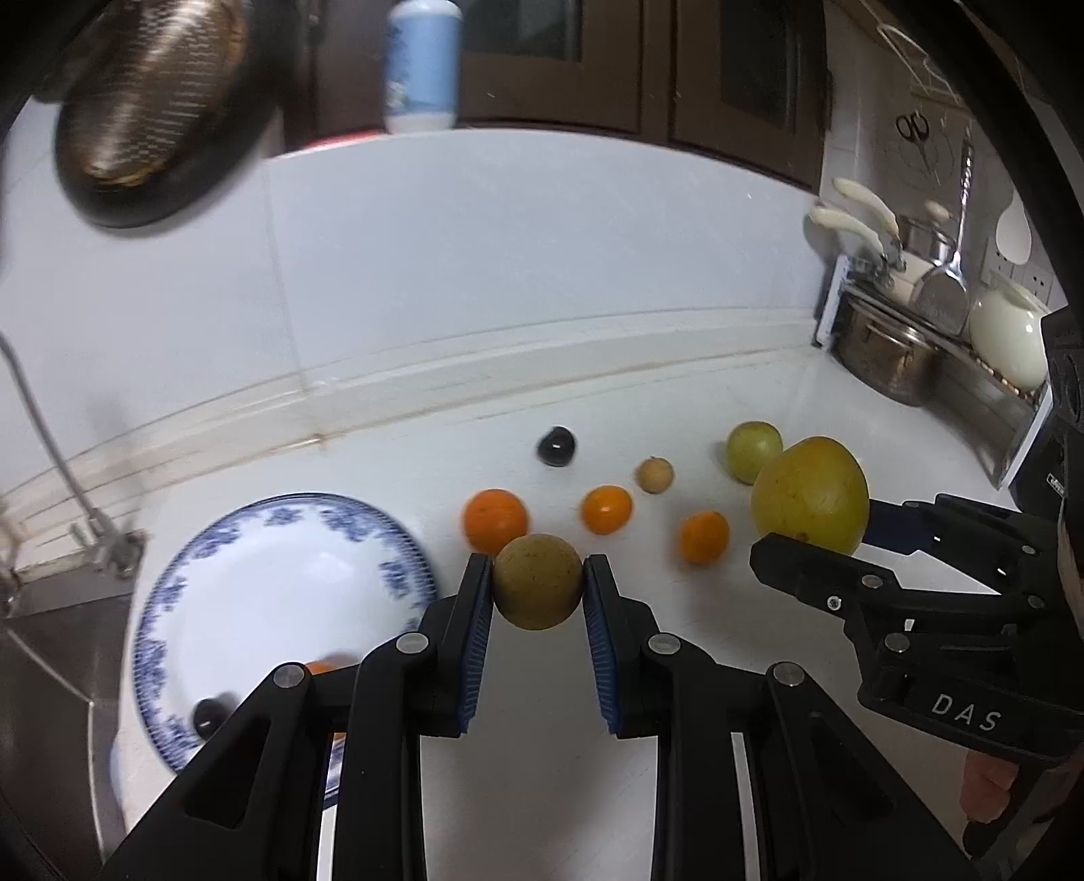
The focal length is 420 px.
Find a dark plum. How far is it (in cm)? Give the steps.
Position in the image: (557, 446)
Opposite edges: (542, 463), (572, 433)
Size in pixels = sqrt((572 - 542)**2 + (463 - 433)**2) = 42 px
Physical size ~ 3.1 cm
Depth = focal length * physical size / size in pixels = 420 * 3.1 / 42 = 31.0 cm
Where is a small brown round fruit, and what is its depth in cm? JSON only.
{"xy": [537, 590], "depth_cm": 10.7}
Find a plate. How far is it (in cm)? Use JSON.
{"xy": [285, 583], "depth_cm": 21.9}
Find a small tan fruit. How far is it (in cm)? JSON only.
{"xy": [656, 475], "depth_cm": 28.3}
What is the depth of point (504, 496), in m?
0.24
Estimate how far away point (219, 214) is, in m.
0.20
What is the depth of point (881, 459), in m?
0.34
